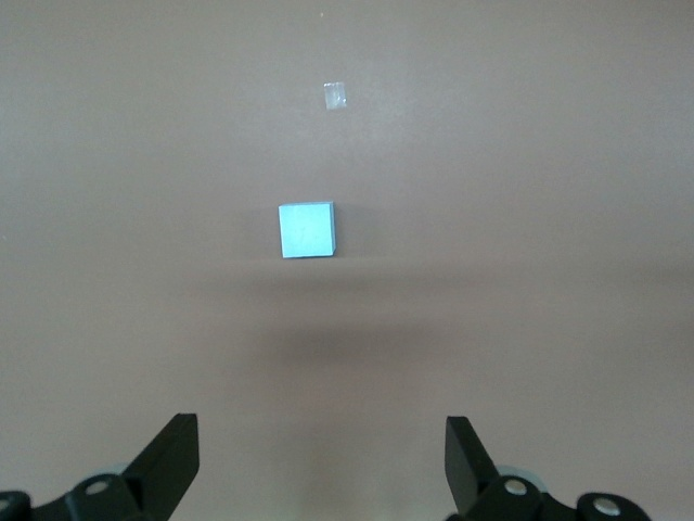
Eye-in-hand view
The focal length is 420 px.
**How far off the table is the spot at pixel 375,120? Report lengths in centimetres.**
0.0 centimeters

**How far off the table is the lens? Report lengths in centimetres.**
54.3 centimeters

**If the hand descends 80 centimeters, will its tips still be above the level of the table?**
No

